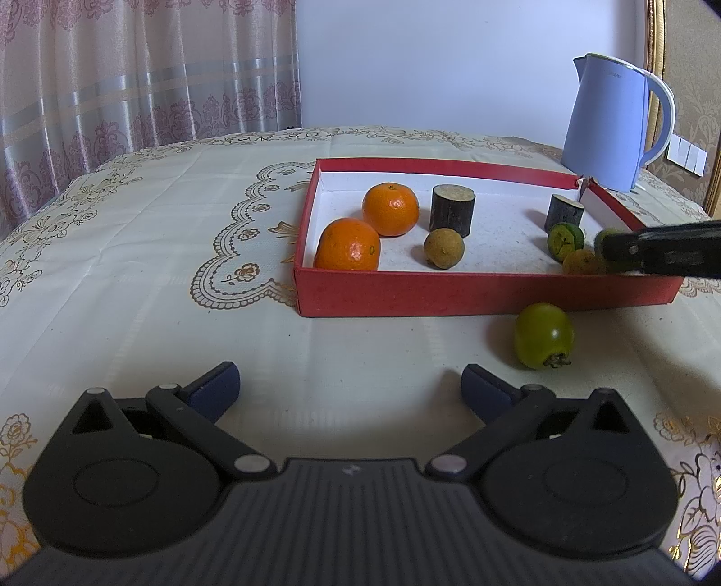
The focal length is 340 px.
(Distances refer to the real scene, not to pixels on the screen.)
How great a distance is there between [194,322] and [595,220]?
392 millimetres

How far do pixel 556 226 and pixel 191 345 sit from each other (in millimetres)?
272

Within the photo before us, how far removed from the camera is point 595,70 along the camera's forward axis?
35.1 centimetres

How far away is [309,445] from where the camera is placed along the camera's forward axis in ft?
0.412

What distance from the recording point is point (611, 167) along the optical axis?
408 mm

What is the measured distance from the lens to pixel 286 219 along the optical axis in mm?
281

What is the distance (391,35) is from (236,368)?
3.917 ft

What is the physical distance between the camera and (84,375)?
5.57 inches

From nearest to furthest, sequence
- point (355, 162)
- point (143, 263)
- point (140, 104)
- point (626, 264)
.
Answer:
point (626, 264), point (143, 263), point (355, 162), point (140, 104)

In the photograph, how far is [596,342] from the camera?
167mm

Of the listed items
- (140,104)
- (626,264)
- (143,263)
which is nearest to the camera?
(626,264)

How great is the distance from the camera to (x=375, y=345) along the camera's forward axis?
0.559ft

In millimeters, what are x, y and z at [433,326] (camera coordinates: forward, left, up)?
(182, -45, -22)

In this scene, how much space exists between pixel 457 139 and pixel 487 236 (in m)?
0.364

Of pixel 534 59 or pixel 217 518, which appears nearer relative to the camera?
pixel 217 518

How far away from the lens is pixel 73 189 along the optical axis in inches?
16.03

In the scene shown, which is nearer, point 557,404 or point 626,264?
point 557,404

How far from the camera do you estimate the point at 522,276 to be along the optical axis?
0.164 m

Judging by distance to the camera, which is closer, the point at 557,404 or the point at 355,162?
the point at 557,404

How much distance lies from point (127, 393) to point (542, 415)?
178 mm

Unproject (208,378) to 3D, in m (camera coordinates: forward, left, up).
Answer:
(0.113, 0.053, -0.034)

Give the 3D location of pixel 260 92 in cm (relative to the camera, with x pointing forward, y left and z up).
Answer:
(103.3, 33.1, 69.9)

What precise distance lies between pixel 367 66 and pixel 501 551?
1.269m
